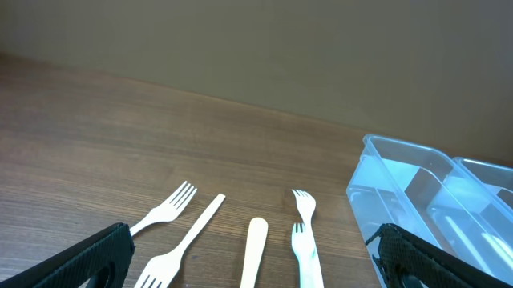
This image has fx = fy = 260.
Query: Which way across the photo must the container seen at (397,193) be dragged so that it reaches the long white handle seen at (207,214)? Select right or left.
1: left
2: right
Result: 1
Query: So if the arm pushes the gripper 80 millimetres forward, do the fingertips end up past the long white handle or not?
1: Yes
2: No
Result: 2
